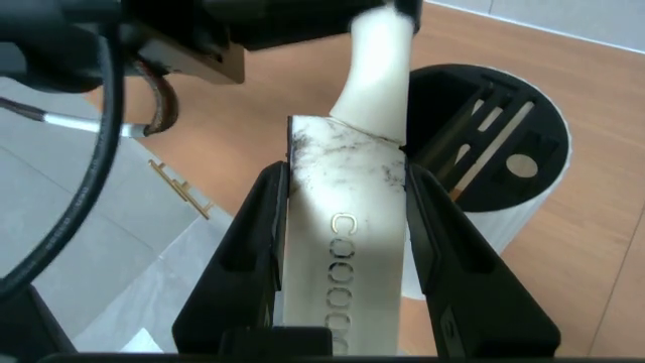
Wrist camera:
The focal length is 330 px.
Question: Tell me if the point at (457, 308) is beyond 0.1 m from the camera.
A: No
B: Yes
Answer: A

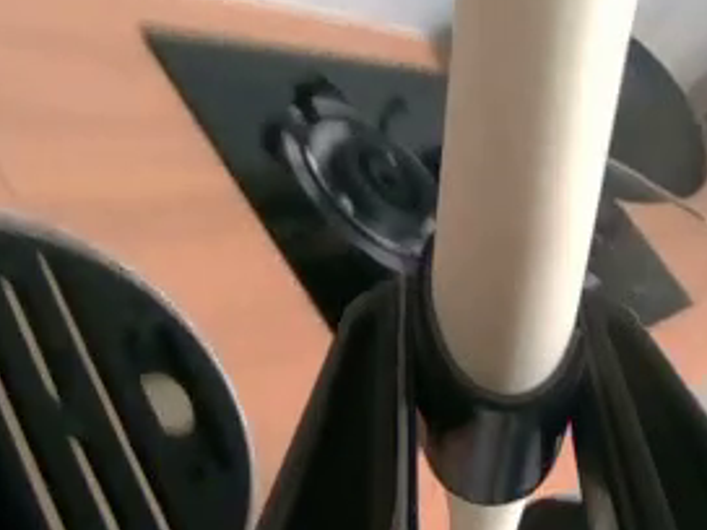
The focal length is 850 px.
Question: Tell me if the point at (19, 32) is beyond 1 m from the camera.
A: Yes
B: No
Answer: B

